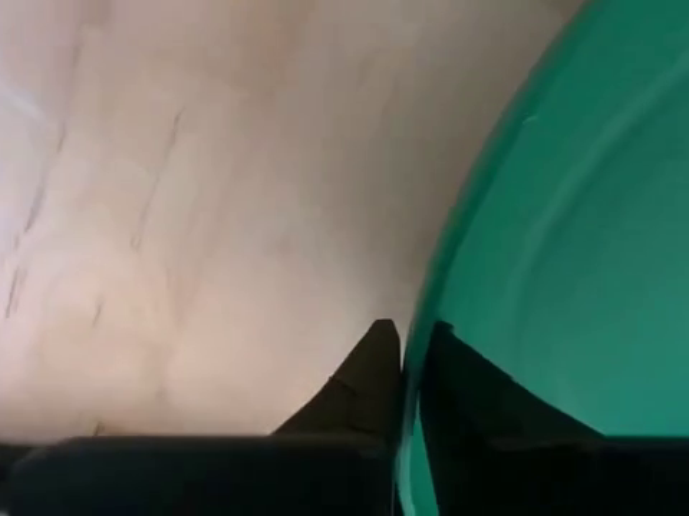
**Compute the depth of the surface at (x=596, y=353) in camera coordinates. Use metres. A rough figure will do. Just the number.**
0.13

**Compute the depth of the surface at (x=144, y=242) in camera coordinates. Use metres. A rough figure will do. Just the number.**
0.10

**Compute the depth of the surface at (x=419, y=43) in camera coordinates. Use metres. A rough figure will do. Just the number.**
0.08

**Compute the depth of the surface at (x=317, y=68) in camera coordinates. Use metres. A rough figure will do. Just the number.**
0.08

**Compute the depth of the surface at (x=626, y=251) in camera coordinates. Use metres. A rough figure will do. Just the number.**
0.12

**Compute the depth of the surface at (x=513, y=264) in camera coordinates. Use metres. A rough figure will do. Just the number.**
0.11

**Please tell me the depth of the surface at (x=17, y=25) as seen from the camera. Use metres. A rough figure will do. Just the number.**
0.07

